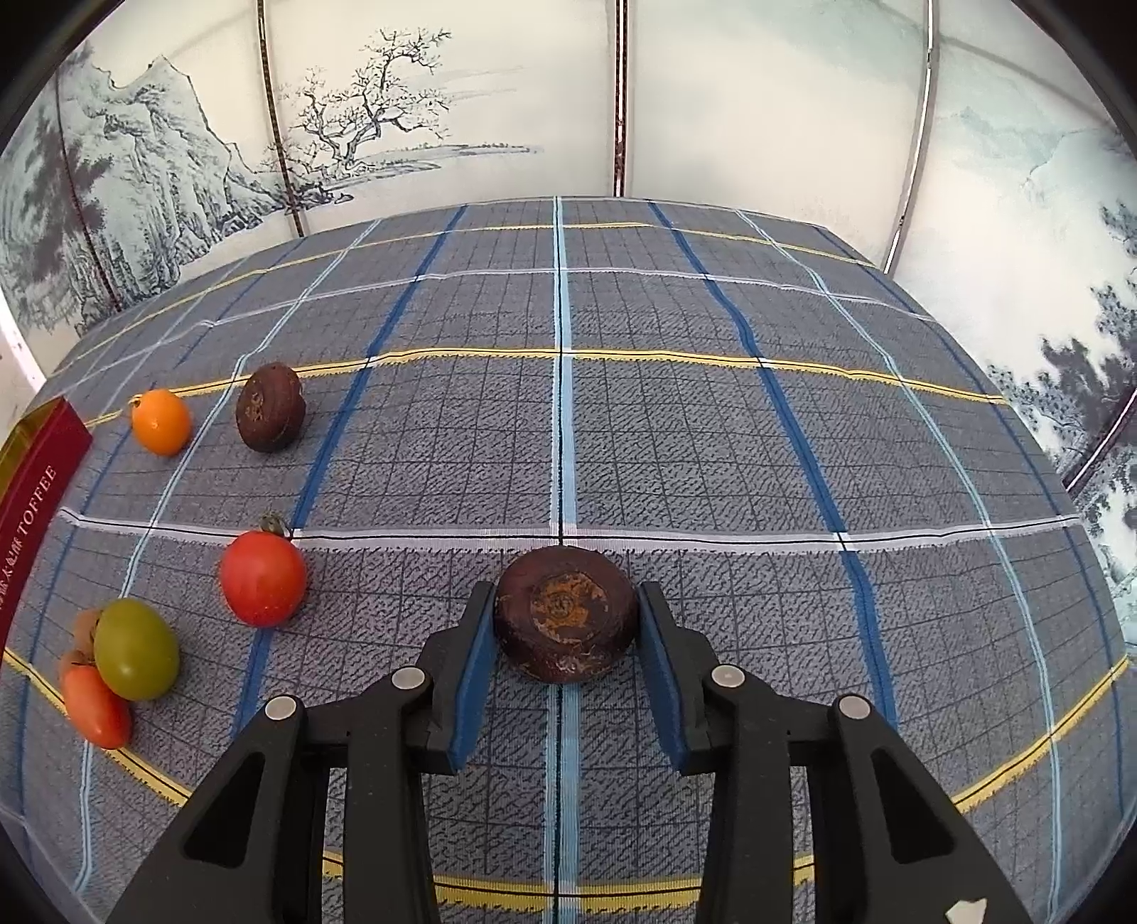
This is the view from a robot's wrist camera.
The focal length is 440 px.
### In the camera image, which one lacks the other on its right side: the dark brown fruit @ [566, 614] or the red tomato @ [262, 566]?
The dark brown fruit.

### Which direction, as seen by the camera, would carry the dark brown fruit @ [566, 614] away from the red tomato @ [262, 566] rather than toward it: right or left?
Right.

